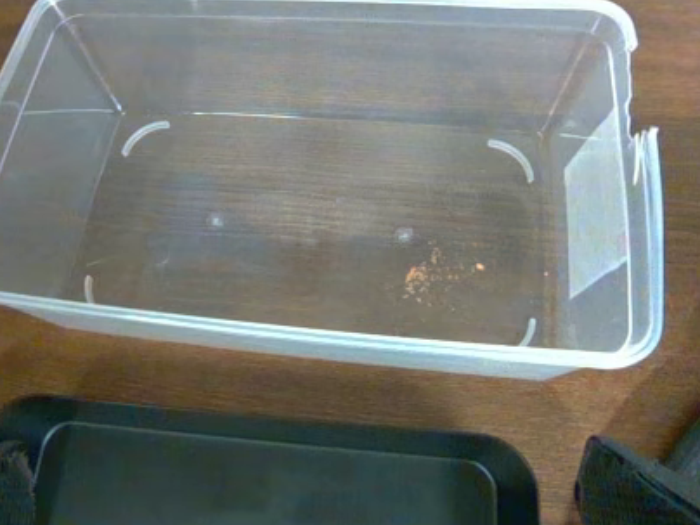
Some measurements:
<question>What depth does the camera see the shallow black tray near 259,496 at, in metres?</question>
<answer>About 0.290 metres</answer>
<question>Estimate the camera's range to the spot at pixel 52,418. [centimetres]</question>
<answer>About 29.8 centimetres</answer>
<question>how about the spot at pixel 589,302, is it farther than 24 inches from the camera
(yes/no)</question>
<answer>No</answer>
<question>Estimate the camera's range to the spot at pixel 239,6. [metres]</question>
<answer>About 0.303 metres</answer>
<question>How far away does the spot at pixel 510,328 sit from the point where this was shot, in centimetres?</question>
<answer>About 32.4 centimetres</answer>
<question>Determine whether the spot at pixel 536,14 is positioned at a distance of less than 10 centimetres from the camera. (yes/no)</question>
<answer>No</answer>
